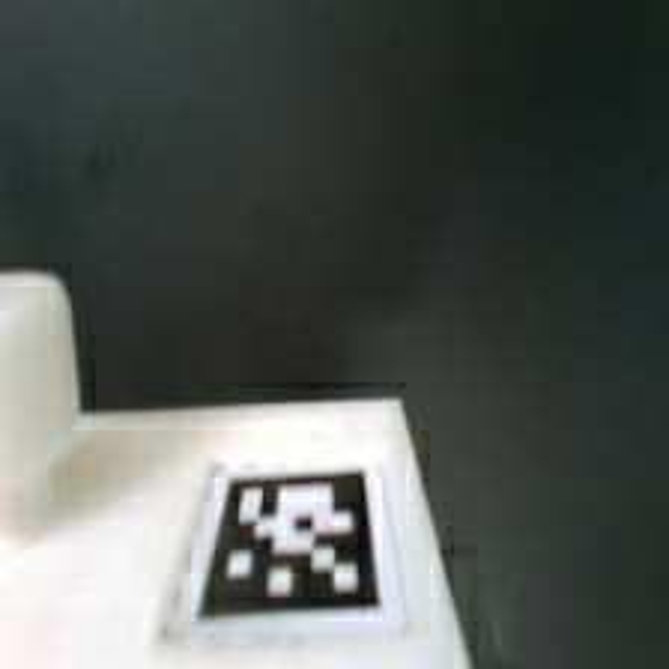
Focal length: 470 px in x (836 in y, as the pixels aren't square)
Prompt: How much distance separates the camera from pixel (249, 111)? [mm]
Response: 108 millimetres.

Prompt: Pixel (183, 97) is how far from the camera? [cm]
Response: 10.7 centimetres.

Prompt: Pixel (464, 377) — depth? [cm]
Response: 11.8 centimetres.

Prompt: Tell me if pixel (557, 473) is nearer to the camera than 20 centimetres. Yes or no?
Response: Yes.

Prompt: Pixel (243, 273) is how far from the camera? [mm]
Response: 113 millimetres.

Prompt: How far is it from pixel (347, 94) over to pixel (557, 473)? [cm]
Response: 7.6 centimetres.

